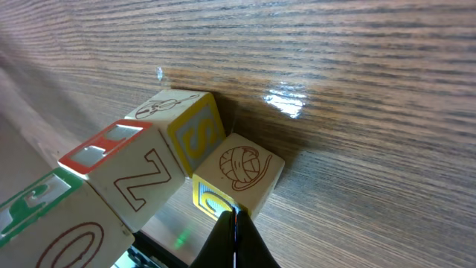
Which direction should a lid resting on the yarn-ball cube seen at 238,174 be shifted in the image to cover the tower instead, left or right?
left
If the tower is dragged toward the yarn-ball cube seen at 238,174, which side of the tower trails, left or right?
left
